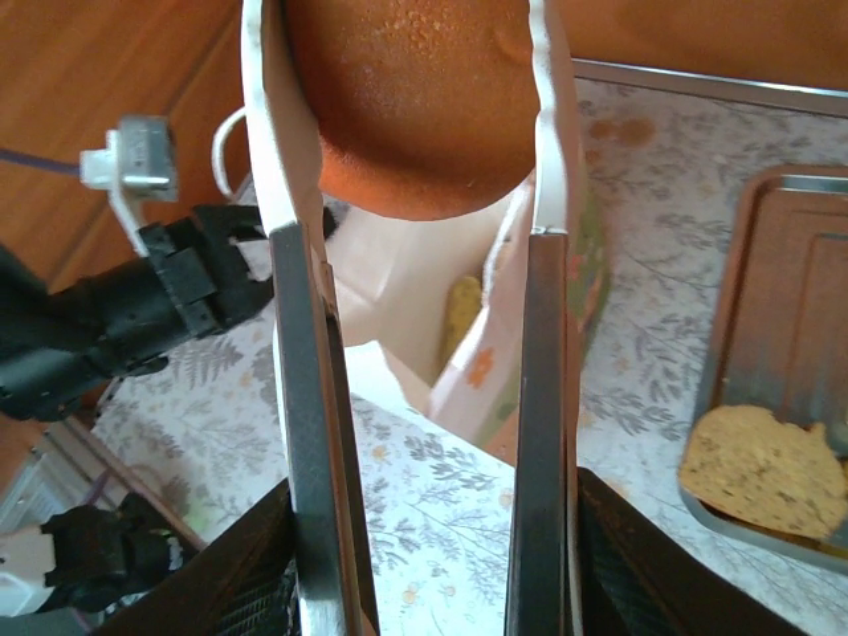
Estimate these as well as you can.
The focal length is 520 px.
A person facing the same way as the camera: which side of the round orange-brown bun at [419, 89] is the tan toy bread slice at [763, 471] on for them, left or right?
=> right
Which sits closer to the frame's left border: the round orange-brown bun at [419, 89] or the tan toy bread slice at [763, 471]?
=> the round orange-brown bun
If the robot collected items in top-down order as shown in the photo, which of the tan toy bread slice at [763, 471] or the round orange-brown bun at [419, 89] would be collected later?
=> the tan toy bread slice
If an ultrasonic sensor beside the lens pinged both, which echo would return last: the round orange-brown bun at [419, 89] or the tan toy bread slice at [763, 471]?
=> the tan toy bread slice
